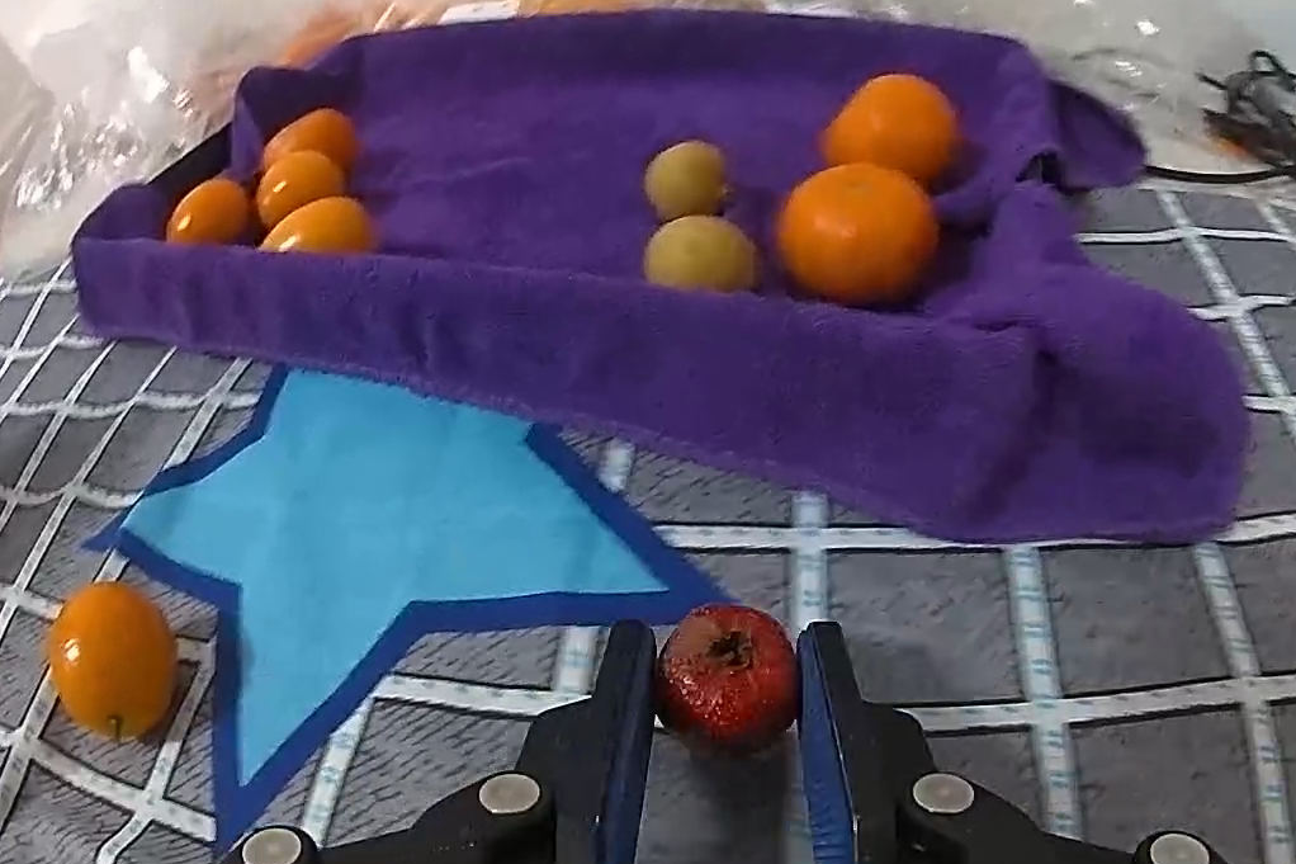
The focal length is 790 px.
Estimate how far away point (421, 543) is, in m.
0.159
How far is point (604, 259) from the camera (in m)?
0.222
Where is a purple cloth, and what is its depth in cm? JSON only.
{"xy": [1037, 399], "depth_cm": 13.9}
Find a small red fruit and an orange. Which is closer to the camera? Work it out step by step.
Small red fruit: pixel (727, 690), depth ≈ 10.7 cm
Orange: pixel (854, 237), depth ≈ 18.4 cm
Depths: 10.7 < 18.4
Closer to the camera: small red fruit
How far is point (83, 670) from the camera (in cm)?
11.1
